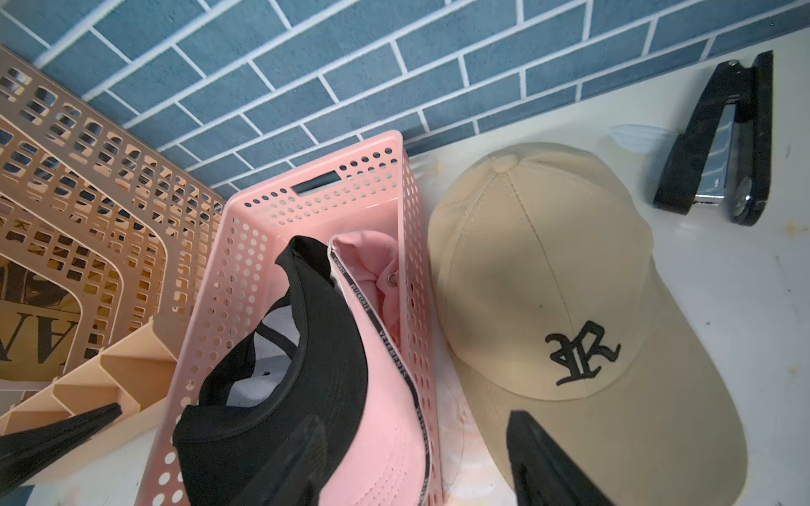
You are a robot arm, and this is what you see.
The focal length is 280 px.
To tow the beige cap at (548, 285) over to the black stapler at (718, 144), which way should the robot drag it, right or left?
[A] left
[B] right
B
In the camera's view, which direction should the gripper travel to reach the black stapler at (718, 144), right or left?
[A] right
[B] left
A
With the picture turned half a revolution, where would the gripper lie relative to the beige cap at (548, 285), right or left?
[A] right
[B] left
A
